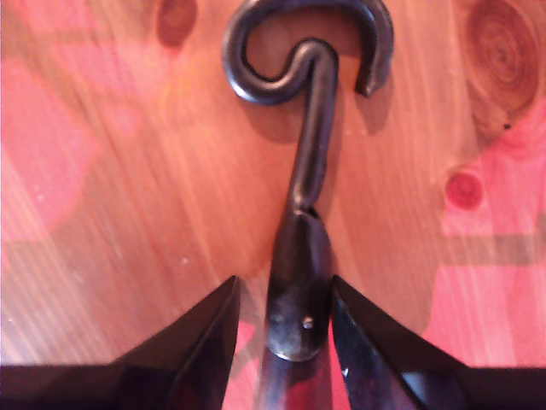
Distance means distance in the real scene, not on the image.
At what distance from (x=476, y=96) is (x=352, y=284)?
74mm

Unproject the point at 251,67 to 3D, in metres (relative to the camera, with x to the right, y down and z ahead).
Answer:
(-0.008, -0.040, 0.114)

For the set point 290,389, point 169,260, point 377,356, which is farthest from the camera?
point 169,260

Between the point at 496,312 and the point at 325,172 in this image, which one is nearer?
the point at 325,172

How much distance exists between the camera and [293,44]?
11.7cm

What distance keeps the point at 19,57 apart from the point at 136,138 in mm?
40

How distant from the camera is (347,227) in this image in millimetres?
135

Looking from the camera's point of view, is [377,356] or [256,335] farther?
[256,335]

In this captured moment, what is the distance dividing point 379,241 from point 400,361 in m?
0.061

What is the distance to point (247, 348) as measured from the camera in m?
0.148

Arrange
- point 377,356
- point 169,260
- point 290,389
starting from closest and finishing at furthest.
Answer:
point 377,356
point 290,389
point 169,260

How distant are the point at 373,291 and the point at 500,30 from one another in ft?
0.308

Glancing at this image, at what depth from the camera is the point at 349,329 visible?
0.106 metres

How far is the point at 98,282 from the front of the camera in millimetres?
138

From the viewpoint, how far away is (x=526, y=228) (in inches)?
5.40

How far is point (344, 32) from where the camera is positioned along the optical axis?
4.58 inches

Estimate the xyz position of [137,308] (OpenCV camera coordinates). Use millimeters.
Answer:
(-51, 38, 141)

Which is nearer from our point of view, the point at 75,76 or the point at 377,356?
the point at 377,356

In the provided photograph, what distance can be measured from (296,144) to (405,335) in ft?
0.215

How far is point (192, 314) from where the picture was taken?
3.95 inches

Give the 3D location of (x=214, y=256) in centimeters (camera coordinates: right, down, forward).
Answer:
(-2.2, 1.8, 13.6)

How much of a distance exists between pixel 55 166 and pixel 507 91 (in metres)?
0.146

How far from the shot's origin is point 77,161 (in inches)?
4.93
